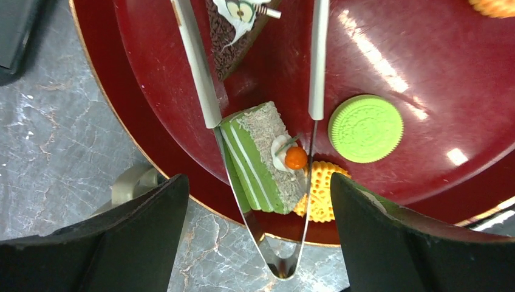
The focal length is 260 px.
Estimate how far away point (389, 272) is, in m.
0.08
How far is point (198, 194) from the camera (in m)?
0.18
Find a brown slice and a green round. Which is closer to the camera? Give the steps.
Brown slice: at (228, 57), depth ~ 14.0 cm
Green round: at (365, 121), depth ~ 16.4 cm
Comparison: 14.0 < 16.4
Closer: brown slice
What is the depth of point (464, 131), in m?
0.17
